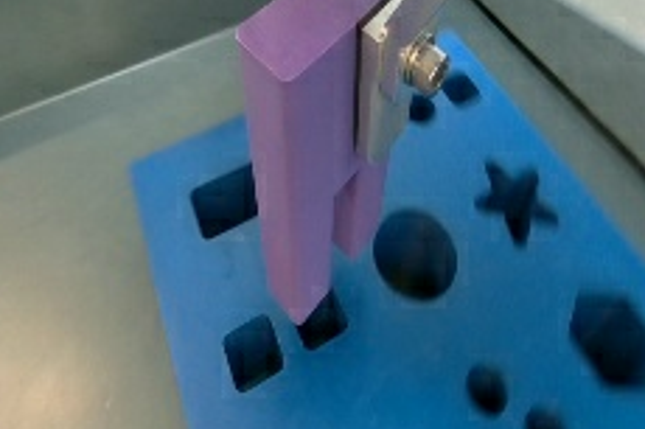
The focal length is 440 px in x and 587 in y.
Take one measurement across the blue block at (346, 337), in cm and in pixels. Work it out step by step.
True size: about 23.4 cm
Edge pixels: (176, 378), (643, 266)
Size in pixels = sqrt((643 - 176)^2 + (378 - 266)^2) = 480 px
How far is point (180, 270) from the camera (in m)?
0.216
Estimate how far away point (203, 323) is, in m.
0.204
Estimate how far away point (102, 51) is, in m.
0.353
